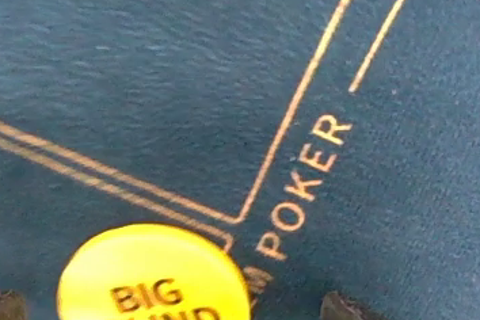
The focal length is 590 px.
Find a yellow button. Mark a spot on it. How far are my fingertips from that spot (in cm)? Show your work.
Where the fingertips would meet: pixel (169, 305), depth ≈ 14.9 cm
Yellow button: pixel (153, 303), depth ≈ 15.3 cm
Ahead = object depth - fingertip depth = 15.3 - 14.9 = 0.4 cm
Right of the fingertips ≈ -0.4 cm
Down from the fingertips ≈ 0.0 cm
Distance = √(ahead² + right² + down²) = √(0.4² + (-0.4)² + 0.0²) = 0.6 cm
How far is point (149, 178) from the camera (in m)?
0.143
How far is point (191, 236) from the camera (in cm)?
14.7
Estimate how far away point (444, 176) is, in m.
0.138
